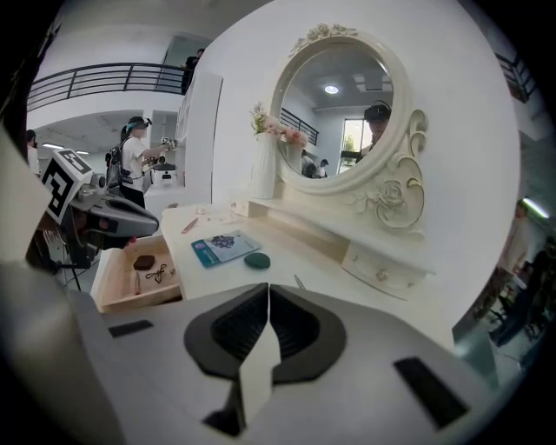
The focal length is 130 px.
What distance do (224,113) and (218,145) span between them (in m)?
0.272

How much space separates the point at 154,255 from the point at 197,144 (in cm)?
99.3

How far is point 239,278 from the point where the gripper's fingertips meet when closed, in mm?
139

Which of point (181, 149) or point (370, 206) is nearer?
point (370, 206)

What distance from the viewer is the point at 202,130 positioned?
0.933 meters

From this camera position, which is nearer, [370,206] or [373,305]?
[373,305]

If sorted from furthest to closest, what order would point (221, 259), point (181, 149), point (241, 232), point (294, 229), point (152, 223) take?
1. point (181, 149)
2. point (294, 229)
3. point (241, 232)
4. point (221, 259)
5. point (152, 223)

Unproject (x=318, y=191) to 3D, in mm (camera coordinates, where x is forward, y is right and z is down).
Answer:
(401, 151, -100)

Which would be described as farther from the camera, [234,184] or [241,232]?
[234,184]

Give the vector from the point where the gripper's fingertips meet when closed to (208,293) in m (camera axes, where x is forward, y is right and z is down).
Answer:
(0.079, -0.094, 0.061)

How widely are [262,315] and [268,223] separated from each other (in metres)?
0.416

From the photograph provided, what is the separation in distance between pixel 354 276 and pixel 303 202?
291 millimetres

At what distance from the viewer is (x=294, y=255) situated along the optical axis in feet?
1.029

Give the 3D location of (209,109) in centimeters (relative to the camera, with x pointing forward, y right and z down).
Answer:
(88.5, -54.8, -101.6)

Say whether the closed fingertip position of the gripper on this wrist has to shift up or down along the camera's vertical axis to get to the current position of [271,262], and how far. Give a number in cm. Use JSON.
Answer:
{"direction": "down", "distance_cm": 3.4}

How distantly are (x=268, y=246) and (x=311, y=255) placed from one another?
0.113 metres

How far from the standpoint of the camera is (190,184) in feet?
3.408

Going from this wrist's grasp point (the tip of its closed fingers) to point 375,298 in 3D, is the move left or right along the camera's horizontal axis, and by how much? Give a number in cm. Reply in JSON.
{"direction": "right", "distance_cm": 20.8}

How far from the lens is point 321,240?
0.408m

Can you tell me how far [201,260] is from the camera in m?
0.251

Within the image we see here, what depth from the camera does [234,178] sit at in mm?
809

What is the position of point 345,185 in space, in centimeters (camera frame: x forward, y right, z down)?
(33.7, 21.1, -10.6)

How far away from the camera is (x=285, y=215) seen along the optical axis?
52.0cm

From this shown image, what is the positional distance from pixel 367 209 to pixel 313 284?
25.1 centimetres

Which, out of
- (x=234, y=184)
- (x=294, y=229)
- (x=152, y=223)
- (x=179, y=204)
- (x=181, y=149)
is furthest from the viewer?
(x=181, y=149)

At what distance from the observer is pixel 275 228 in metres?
0.468

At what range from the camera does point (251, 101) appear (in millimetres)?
579
